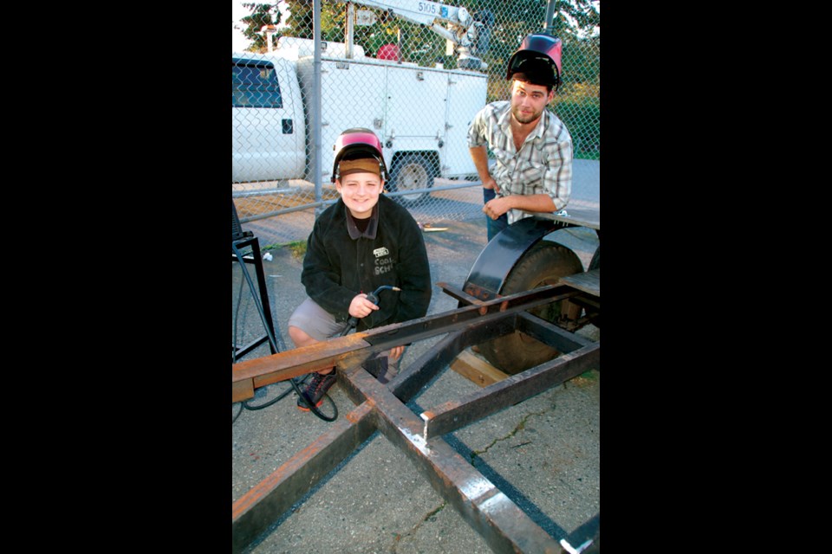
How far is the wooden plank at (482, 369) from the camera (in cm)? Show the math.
Opposite edges: (457, 356), (498, 382)
True span ~ 32.1 cm
Span in the image = sqrt((498 - 457)**2 + (382 - 356)**2) = 49 px
Focal length ~ 500 px
Depth = focal length * true span / span in the image = 500 * 32.1 / 49 = 327.6 cm
